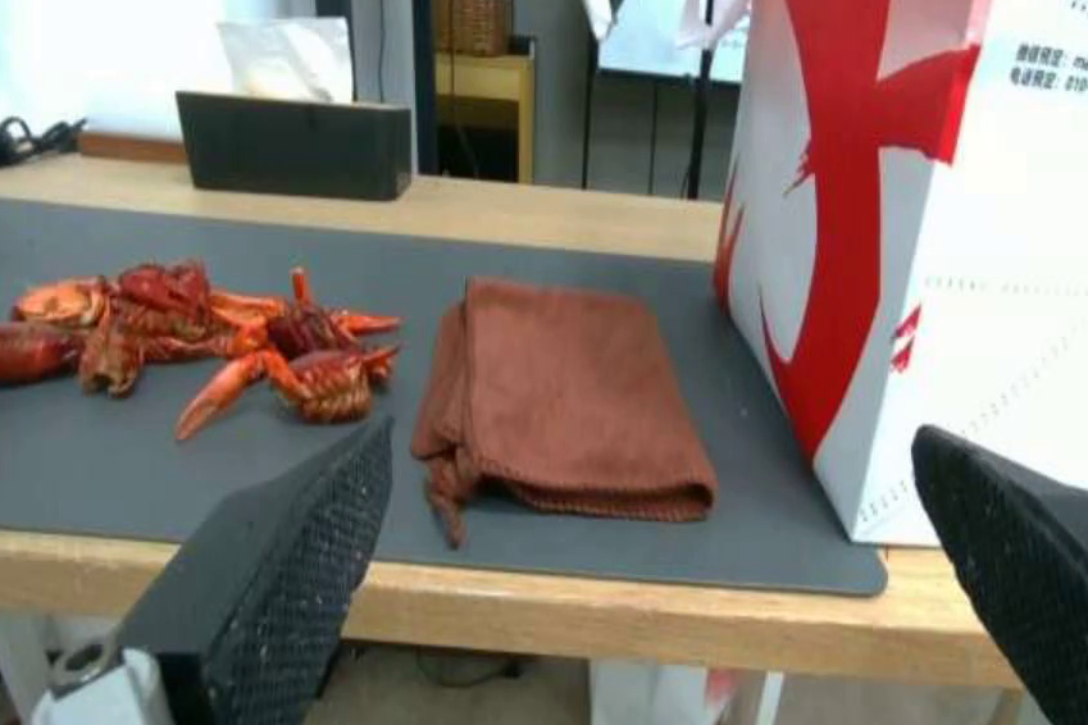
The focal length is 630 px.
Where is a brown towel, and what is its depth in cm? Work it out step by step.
Location: (551, 400)
Endpoints: (418, 416), (678, 389)
Apparent size = √((678 - 418)² + (416 - 389)²) = 261 px
Physical size ≈ 14.4 cm
Depth = focal length · physical size / apparent size = 630 · 14.4 / 261 = 34.8 cm
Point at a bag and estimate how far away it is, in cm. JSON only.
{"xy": [965, 246], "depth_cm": 24.1}
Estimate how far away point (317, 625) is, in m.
0.09
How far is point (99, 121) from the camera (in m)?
0.79
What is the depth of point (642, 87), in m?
2.49
